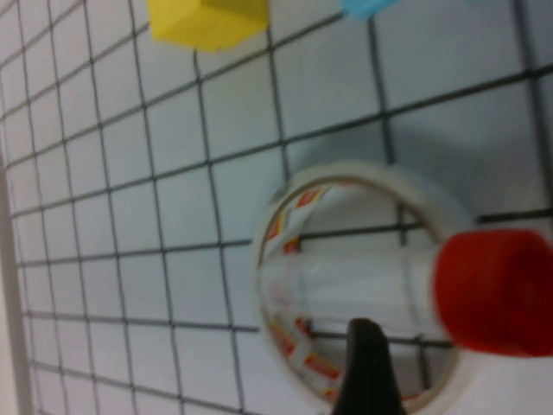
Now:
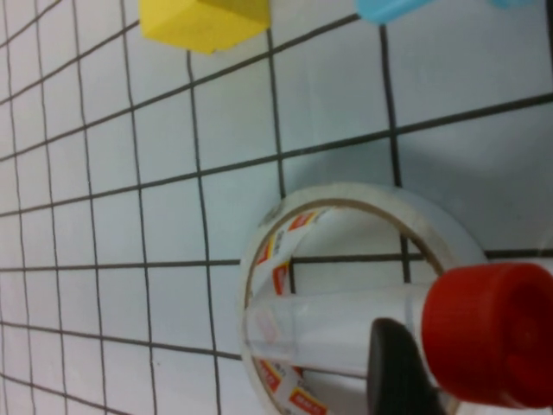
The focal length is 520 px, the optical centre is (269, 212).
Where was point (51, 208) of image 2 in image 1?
[72, 204]
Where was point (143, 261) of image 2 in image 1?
[161, 247]
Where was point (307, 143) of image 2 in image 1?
[307, 129]
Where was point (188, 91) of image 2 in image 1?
[196, 87]
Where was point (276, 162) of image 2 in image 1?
[279, 148]
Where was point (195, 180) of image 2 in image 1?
[206, 168]
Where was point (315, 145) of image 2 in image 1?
[315, 131]
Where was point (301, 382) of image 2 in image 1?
[315, 347]
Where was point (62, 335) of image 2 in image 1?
[88, 323]
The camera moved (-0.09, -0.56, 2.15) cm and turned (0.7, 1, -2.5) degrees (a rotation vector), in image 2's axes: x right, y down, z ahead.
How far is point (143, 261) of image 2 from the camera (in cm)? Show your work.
Match in image 1: (161, 247)
Lens distortion: small
With the camera's turn undone = (161, 247) rotated by (-0.7, -1, 2.5) degrees = (150, 249)
Parallax in y = 249 - 261 = -12 px
Pixels from centre = 249 - 212 = 37 px
Depth = (focal length × move down - pixels from centre × move ahead) / parallax = (520 × (-0.56) - 37 × 2.15) / (-12) = (-291.2 - 79.55) / (-12) = -370.75 / (-12) = 30.9 cm
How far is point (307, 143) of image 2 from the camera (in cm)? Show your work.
Match in image 1: (307, 129)
Lens distortion: small
With the camera's turn undone = (307, 129) rotated by (-0.7, -1, 2.5) degrees = (301, 137)
Parallax in x = 301 - 307 = -6 px, too small to triangulate
Depth by eye ≈ 21.8 cm
